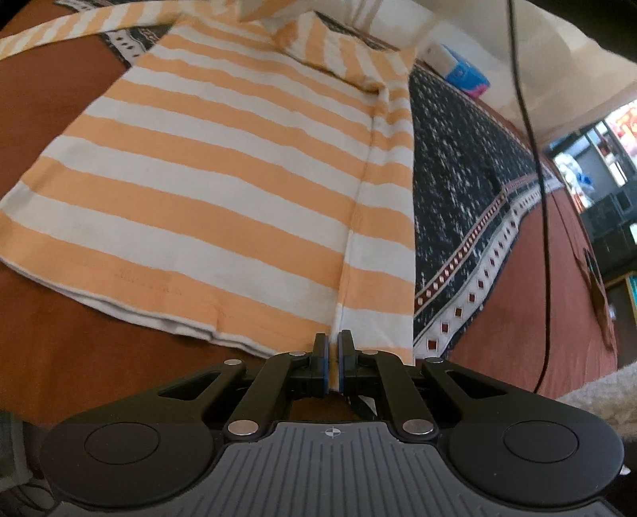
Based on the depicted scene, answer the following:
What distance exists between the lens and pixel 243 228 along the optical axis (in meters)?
0.174

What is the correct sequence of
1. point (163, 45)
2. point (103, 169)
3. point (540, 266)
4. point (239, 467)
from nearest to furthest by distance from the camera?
point (239, 467), point (103, 169), point (163, 45), point (540, 266)

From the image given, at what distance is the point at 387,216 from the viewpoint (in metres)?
0.216

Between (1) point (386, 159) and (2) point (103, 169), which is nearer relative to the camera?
(2) point (103, 169)

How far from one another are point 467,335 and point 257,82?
28.8 centimetres

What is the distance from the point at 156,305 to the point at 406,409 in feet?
0.438

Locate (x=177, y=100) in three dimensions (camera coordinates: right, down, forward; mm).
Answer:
(-120, -134, 189)

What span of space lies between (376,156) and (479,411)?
0.228 meters

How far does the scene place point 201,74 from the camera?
0.210m

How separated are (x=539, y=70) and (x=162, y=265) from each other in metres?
0.817

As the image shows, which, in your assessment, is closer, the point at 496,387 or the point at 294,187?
the point at 496,387

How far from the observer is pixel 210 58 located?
0.223 metres

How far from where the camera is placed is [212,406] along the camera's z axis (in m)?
0.068

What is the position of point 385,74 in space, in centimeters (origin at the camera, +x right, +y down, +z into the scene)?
(7.3, -25.6, 33.0)

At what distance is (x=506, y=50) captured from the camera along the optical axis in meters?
0.448

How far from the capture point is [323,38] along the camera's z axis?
32.1cm

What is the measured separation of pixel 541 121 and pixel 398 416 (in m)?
0.873

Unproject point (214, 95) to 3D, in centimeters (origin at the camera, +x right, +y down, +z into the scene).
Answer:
(-9.5, -14.3, 20.5)

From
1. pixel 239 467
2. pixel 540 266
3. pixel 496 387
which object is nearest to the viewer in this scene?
pixel 239 467

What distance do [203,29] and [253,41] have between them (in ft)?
0.213

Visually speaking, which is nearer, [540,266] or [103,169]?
[103,169]

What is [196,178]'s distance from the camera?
0.172 meters

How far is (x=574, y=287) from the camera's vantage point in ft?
1.259
